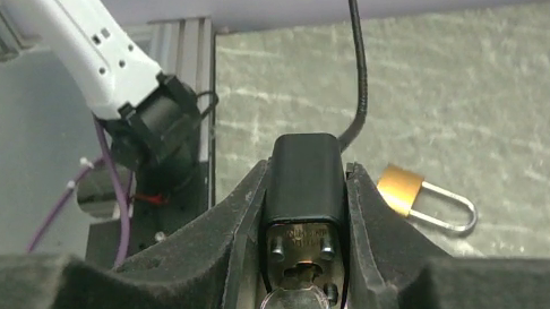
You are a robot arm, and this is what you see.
Q1. If I pad the canvas so the brass padlock ends up centred, which side needs no padding, right or left?
A1. left

Q2. If the camera faces along -z, as in OpenGL, which would have the smaller z coordinate, the brass padlock or the silver key near 300,303?
A2. the brass padlock

Q3. Measuring how far the silver key near 300,303 is from the brass padlock, with the tape's end hooked on the silver key near 300,303, which way does the tape run across the photo: right or left?
A3. right

Q4. With only the camera's flash lighting them and equally reflective surfaces, which should I tell someone will look dimmer, the brass padlock or the silver key near 300,303?
A4. the brass padlock

